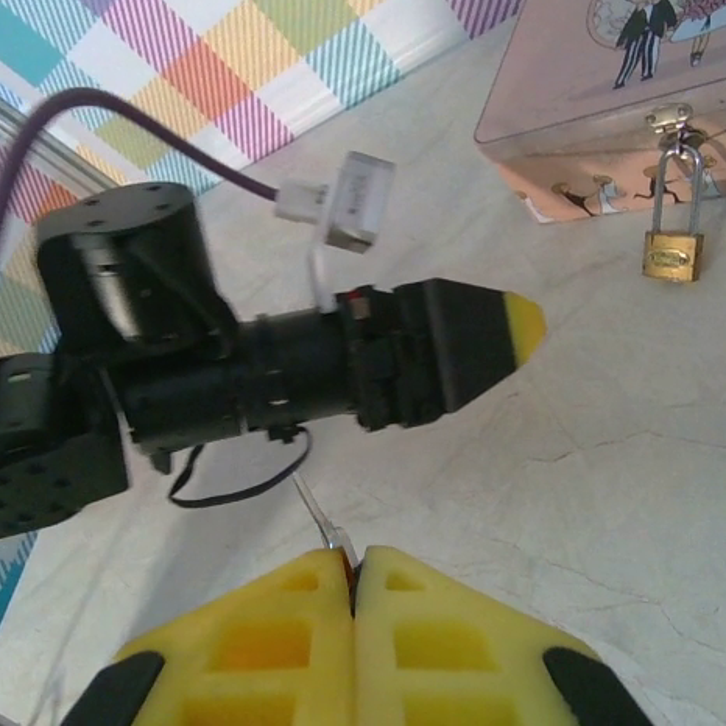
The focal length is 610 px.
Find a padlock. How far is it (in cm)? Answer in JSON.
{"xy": [672, 254], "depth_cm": 34.1}
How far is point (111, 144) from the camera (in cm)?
89.9
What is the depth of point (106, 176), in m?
0.964
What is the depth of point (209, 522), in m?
0.531
